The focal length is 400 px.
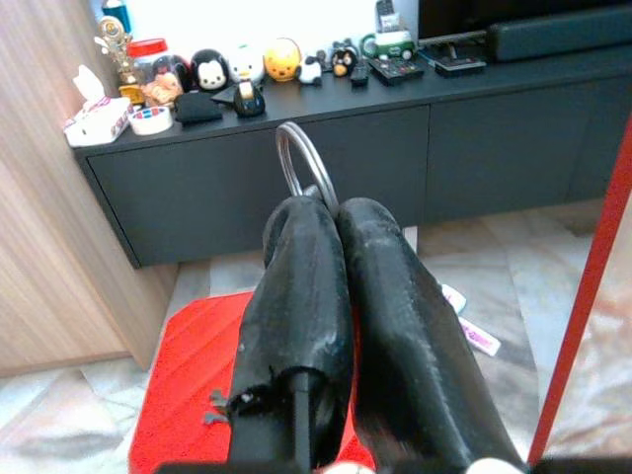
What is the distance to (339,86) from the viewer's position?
96.3 centimetres

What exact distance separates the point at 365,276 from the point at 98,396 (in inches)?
45.12

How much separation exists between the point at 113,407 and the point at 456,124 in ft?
3.408

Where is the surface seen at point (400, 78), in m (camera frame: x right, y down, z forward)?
(0.200, -0.361, 0.922)

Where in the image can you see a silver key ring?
[298,163]

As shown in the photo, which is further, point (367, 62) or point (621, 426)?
point (367, 62)

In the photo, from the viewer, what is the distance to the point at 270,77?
1.087 m

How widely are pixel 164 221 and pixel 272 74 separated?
0.481 m

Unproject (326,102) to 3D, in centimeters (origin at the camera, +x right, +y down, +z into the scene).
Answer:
(2.7, -29.5, 89.0)

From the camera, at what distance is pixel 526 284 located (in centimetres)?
109.3

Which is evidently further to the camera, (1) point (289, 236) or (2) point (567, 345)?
(2) point (567, 345)

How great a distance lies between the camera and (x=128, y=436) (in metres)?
0.900

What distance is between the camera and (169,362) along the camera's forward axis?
0.505m

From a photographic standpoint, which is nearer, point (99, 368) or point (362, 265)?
point (362, 265)

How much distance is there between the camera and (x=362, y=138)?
875mm

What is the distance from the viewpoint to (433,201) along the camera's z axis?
0.980 m

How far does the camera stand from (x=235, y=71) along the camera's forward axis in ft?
3.437

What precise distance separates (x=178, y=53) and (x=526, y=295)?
1164mm
